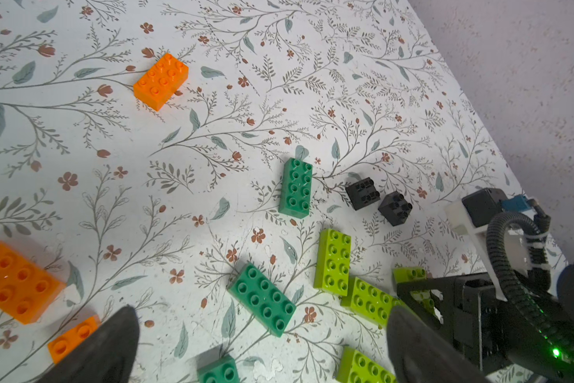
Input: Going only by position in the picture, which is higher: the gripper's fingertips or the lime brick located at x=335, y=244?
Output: In the picture, the lime brick located at x=335, y=244 appears higher than the gripper's fingertips.
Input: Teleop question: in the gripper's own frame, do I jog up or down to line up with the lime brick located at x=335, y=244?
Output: Shift down.
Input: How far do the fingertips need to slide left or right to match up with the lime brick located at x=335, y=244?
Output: Looks like 8.0 centimetres right.
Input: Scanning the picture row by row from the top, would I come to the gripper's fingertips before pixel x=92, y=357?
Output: Yes.
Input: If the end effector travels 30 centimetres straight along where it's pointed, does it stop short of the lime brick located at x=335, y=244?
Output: No
